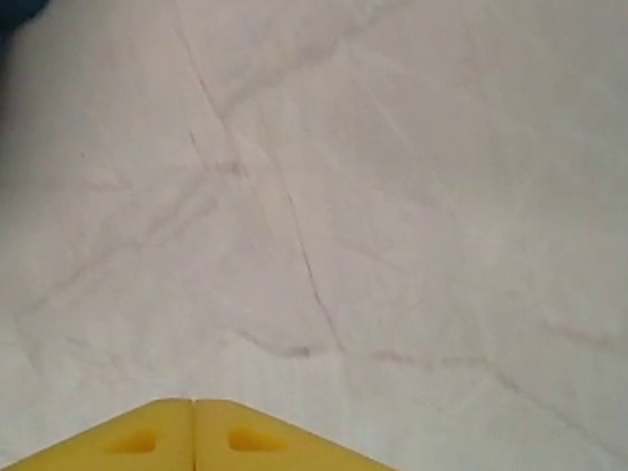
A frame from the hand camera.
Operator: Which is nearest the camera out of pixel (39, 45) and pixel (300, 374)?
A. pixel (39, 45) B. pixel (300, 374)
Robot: B
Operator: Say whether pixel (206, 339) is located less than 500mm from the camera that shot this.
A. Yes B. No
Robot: A
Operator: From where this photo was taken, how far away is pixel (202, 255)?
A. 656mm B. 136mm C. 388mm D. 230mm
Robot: D
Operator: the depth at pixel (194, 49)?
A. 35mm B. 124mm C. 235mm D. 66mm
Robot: C
